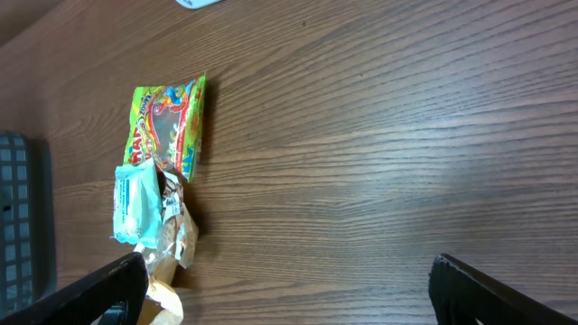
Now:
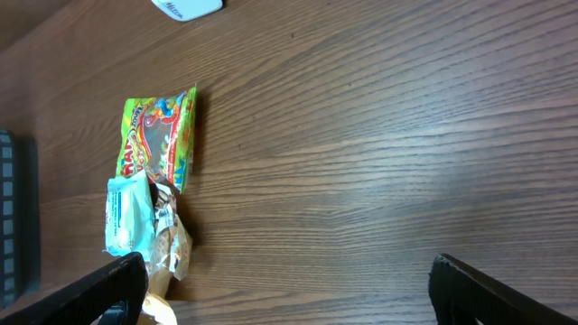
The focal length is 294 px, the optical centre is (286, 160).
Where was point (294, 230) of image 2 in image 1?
[301, 221]
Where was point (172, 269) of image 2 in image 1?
[177, 257]
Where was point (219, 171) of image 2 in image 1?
[226, 161]
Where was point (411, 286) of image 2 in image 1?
[418, 280]
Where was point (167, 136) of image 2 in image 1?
[176, 125]
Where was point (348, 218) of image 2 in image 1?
[356, 210]
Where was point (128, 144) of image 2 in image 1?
[137, 132]
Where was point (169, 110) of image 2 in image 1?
[178, 99]
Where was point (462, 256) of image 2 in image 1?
[472, 251]
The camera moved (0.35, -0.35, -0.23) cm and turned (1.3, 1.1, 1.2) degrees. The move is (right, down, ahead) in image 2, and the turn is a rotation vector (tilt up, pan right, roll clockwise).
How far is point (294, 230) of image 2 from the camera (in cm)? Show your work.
Match in image 1: (301, 221)
Lens distortion: small
Corrected for the turn = (301, 221) rotated by (-1.3, -1.1, -1.2) degrees = (297, 228)
Disparity in x = 297 - 294 = 3 px, too small to triangulate
Depth ~ 34.3 cm
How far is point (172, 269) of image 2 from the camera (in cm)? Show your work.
Match in image 1: (177, 257)
Lens distortion: small
Corrected for the turn = (177, 257) rotated by (-1.3, -1.1, -1.2) degrees = (172, 268)
Disparity in y = 268 - 269 = -1 px, too small to triangulate
Depth ~ 34.2 cm
